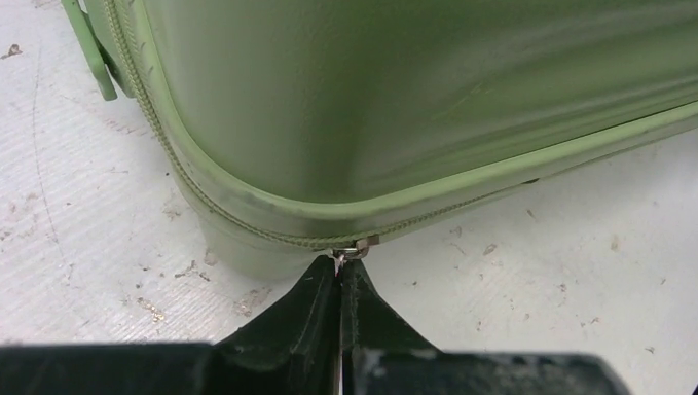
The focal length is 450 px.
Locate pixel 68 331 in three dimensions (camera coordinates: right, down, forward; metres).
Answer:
(-0.134, 0.064, 0.210)

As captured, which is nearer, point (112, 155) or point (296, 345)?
point (296, 345)

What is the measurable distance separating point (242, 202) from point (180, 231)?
0.506 ft

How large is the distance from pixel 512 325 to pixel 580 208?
0.102 m

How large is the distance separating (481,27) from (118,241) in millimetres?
213

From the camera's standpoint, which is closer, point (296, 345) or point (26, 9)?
point (296, 345)

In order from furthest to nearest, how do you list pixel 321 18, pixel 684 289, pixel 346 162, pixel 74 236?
pixel 684 289 → pixel 74 236 → pixel 346 162 → pixel 321 18

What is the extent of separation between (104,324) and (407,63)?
8.12 inches

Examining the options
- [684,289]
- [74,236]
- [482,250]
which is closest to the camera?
[74,236]

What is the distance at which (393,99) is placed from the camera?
0.084 m

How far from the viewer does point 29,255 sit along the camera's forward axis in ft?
0.713

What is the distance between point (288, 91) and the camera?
77 millimetres

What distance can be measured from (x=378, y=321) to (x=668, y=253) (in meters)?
0.313

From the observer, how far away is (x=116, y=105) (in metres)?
0.253

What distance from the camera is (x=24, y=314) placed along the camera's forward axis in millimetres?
208

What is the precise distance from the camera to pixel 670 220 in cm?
31.9

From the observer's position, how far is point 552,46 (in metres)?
0.092

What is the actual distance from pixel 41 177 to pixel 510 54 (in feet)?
0.785

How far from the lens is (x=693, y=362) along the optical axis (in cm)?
28.3

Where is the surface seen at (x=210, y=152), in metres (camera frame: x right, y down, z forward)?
(-0.031, -0.010, 0.099)

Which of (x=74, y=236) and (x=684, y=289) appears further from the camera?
(x=684, y=289)

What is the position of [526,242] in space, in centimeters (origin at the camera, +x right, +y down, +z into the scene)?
(11.5, 2.9, 28.5)

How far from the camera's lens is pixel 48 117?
24.2cm
